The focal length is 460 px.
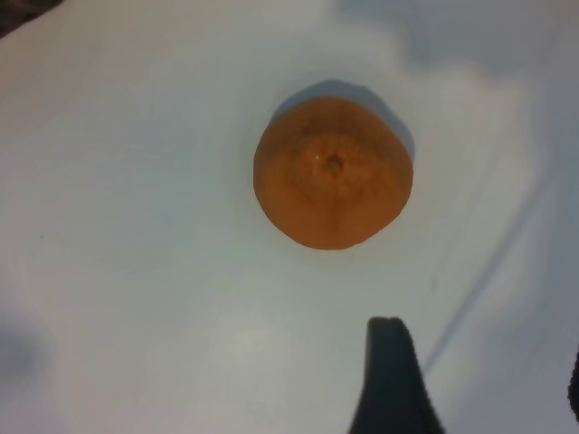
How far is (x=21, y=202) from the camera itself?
1.086 ft

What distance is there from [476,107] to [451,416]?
8.60 inches

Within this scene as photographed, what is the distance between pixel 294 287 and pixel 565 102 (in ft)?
0.720

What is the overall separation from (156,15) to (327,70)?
0.120 metres

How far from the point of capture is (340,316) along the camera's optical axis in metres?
0.332

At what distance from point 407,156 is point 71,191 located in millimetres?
231

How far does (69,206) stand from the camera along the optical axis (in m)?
0.330

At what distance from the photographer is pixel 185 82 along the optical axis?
31.7cm

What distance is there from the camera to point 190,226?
1.077ft

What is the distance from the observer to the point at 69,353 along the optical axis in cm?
34.3

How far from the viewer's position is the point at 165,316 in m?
0.337

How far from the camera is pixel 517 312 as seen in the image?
325 mm

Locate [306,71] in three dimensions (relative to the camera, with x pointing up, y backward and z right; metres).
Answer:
(0.091, -0.313, 0.009)

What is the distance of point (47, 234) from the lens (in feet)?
1.092

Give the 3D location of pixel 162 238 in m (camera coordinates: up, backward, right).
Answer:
(-0.022, -0.330, -0.092)

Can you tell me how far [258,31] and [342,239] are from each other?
149 mm

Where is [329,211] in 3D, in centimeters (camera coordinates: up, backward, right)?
(-0.3, -28.3, 2.3)

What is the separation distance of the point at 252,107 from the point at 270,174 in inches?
2.38
